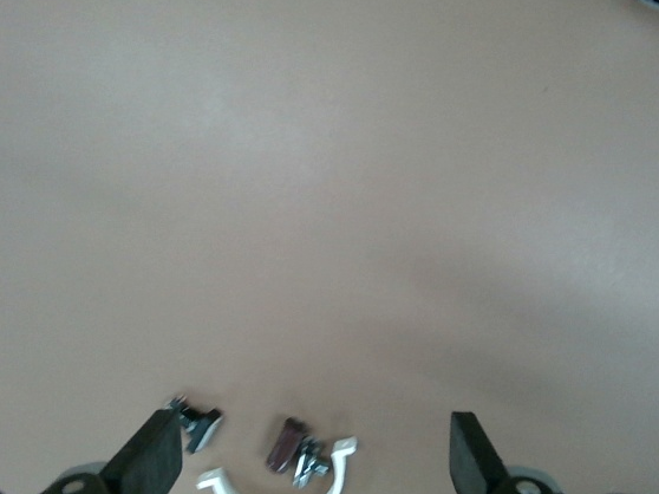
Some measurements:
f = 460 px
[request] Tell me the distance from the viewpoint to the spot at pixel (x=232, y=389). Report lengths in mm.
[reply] about 555 millimeters
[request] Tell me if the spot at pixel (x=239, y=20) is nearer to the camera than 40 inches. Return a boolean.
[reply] true
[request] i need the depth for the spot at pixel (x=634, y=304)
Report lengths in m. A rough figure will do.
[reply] about 0.51 meters
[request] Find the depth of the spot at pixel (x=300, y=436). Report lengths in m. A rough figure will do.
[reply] about 0.53 meters
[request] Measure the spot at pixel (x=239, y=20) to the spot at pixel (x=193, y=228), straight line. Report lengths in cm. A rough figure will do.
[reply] about 23 centimeters
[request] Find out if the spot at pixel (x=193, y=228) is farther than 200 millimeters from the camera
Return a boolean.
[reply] true
